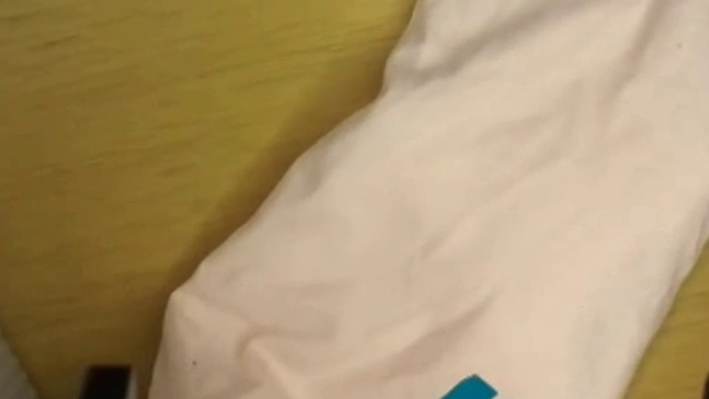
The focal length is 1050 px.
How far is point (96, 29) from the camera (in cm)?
35.3
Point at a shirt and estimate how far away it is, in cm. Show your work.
Position in the image: (517, 119)
Endpoints: (377, 93), (681, 282)
Size in pixels = sqrt((681 - 377)**2 + (282 - 93)**2) = 358 px
Real size ~ 11.3 cm
Depth = focal length * real size / size in pixels = 1050 * 11.3 / 358 = 33.1 cm
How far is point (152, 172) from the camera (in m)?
0.359
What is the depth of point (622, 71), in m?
0.324
